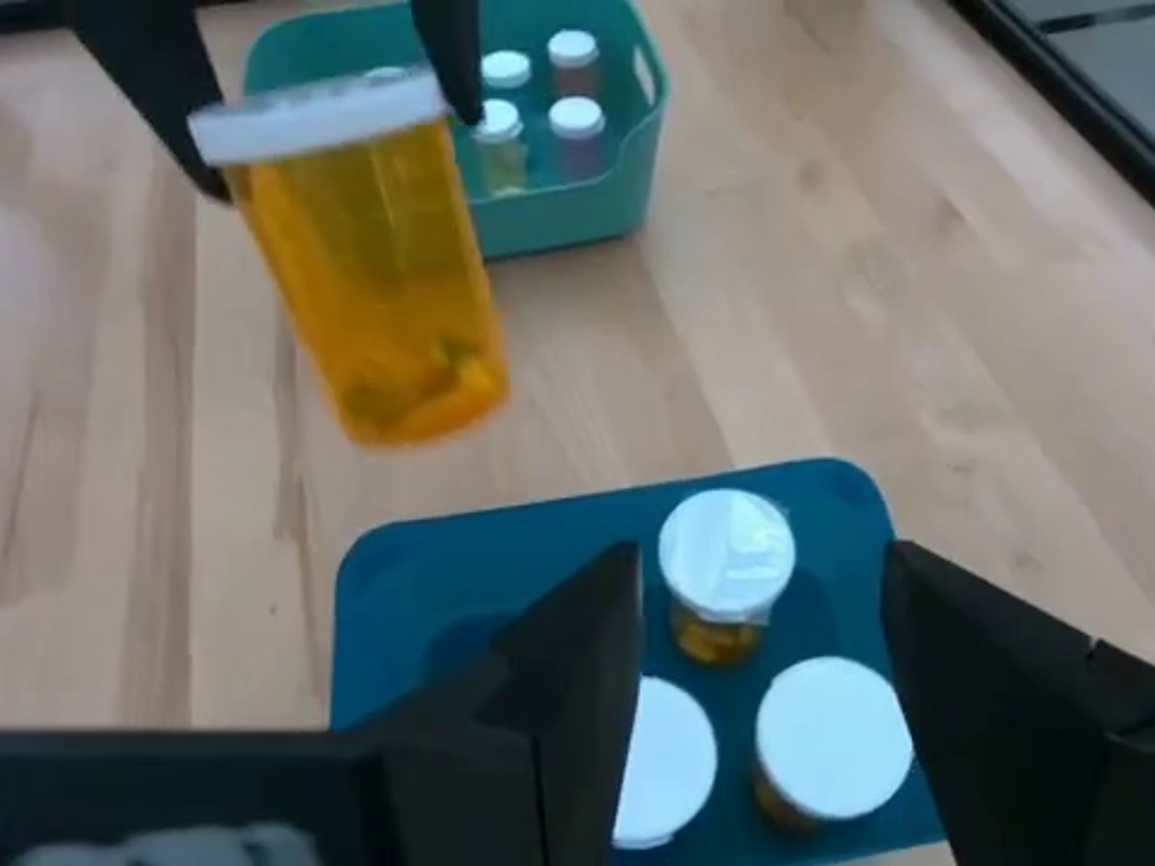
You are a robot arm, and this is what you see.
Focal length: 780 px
Operator: After applying np.flipud to the image, which would appear higher, the bottle seen at [330, 147] or the white cap seen at [725, 537]?
Robot: the white cap
Operator: Horizontally in the camera view, the space between the white cap seen at [725, 537] and the bottle seen at [330, 147] lies on which side of the bottle seen at [330, 147], left or right?
Robot: right
Operator: Would sliding the white cap seen at [725, 537] rightward in the image start closing the horizontal gap to the bottle seen at [330, 147]?
Robot: no
Operator: If the teal bin seen at [321, 46] swapped spots with whatever lies at the centre of the frame, would the centre item head left or right?
Robot: left
Operator: Consider two claims. First: the bottle seen at [330, 147] is farther from the lens than the white cap seen at [725, 537]. Second: the white cap seen at [725, 537] is farther from the lens than the bottle seen at [330, 147]. Which one is wrong, the first claim or the second claim?
Robot: the first claim
